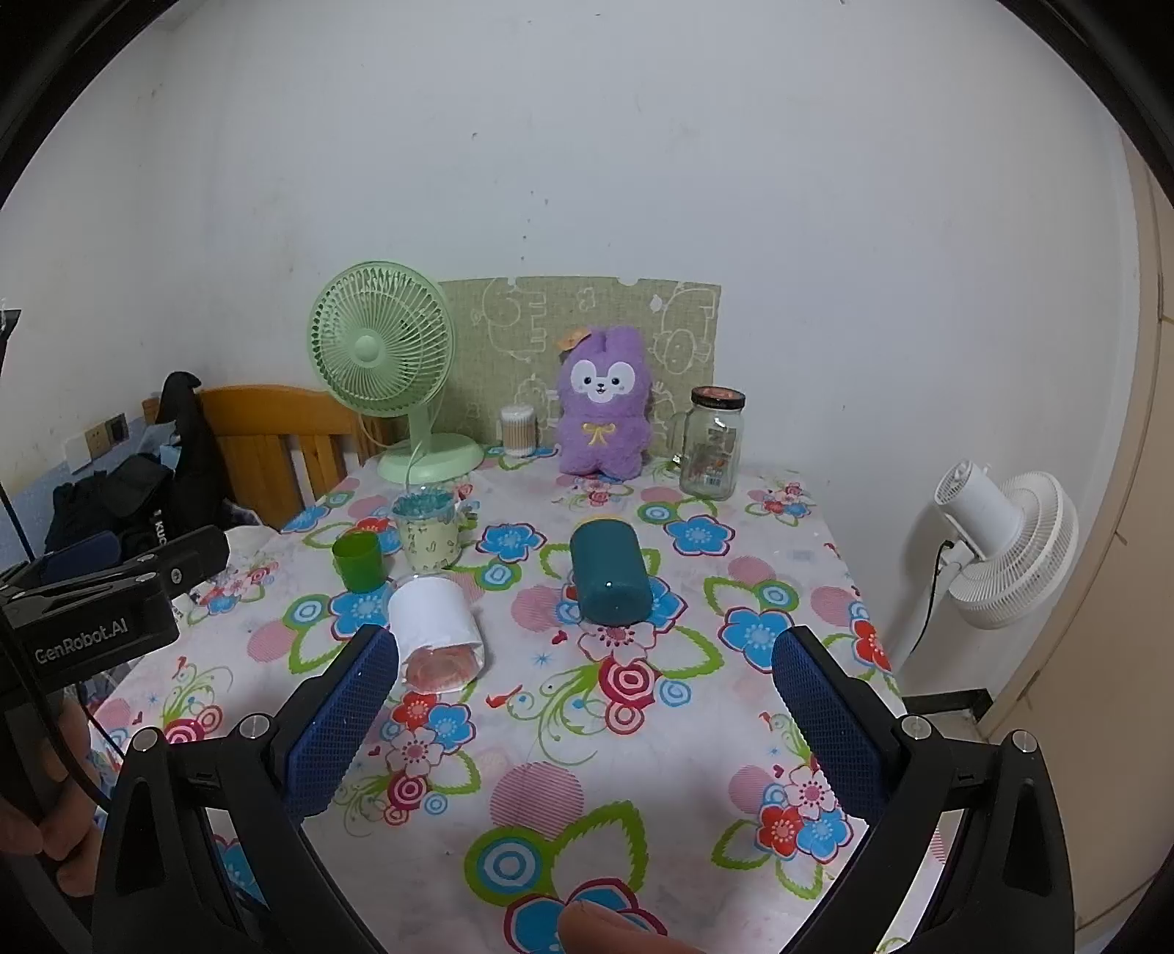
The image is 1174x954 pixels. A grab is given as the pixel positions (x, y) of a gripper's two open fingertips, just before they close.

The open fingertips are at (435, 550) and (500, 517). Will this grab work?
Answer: No

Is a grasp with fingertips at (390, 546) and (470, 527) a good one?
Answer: Yes

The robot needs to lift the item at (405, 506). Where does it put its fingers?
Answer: [[384, 533], [466, 517]]

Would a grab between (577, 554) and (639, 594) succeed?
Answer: No

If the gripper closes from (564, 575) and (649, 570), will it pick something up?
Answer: Yes

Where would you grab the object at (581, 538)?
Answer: [[561, 579], [651, 572]]

